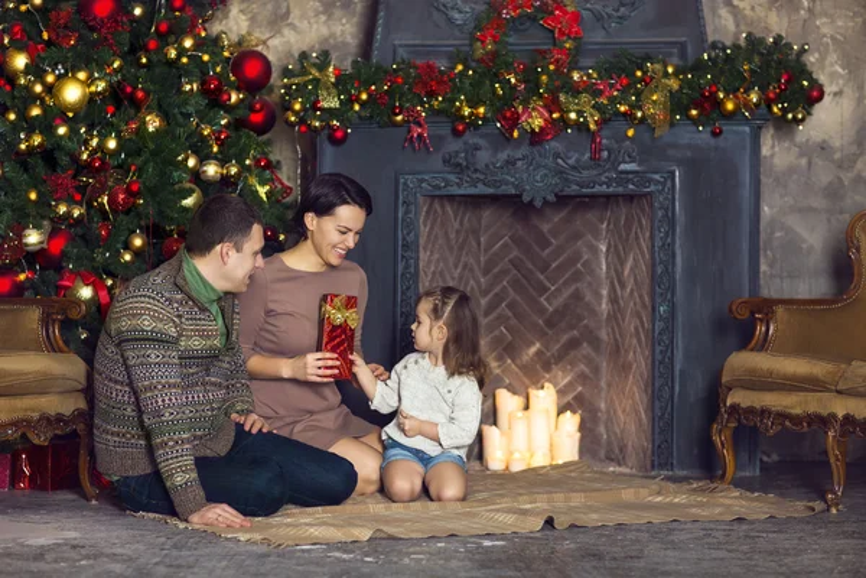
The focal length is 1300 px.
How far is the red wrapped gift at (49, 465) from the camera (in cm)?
474.6
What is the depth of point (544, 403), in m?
5.605
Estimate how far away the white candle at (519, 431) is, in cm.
546.5
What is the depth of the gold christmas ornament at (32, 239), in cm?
502.0
